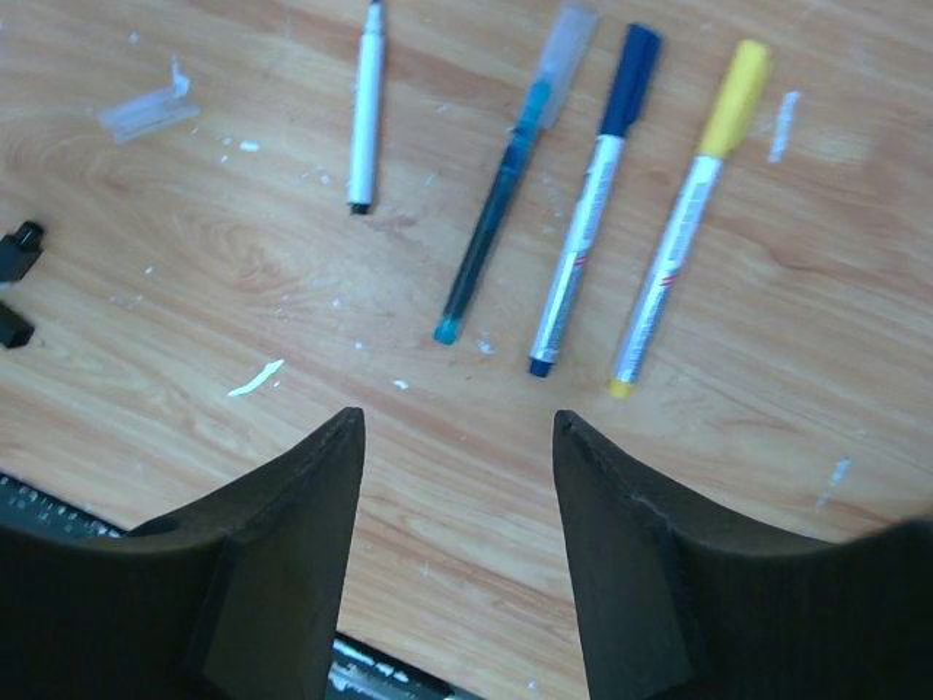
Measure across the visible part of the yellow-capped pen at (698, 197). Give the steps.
Real size ≈ 14.1 cm
Edges: (620, 398), (759, 43)
Size in the image = √((759 - 620)² + (398 - 43)²) = 381 px
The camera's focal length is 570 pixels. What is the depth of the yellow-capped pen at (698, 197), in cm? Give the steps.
Depth = focal length × real size / size in the image = 570 × 14.1 / 381 = 21.1 cm
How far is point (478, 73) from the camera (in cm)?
22.9
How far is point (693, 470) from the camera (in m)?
0.246
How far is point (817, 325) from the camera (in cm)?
22.7
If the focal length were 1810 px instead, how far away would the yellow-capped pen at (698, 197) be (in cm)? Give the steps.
Depth = focal length × real size / size in the image = 1810 × 14.1 / 381 = 67.0 cm
